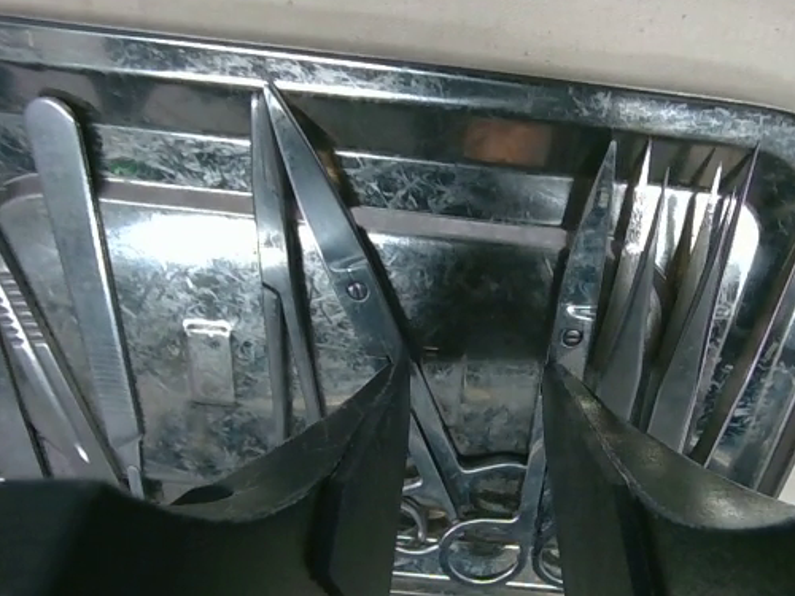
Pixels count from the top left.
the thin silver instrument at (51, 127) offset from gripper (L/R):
left: 9.1cm
